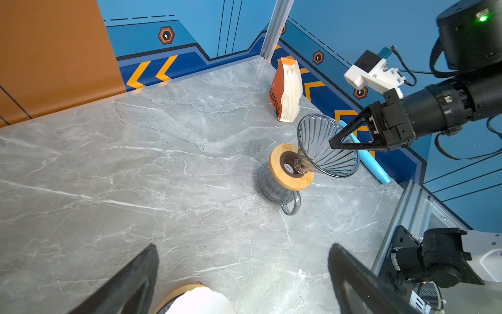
### Give the two-axis move, ignoring depth, that centers the gripper on the filter at pixel (x=200, y=301).
left: 0.042 meters, down: 0.112 meters

### Range to the filter at pixel (x=200, y=301)?
around 0.173 meters

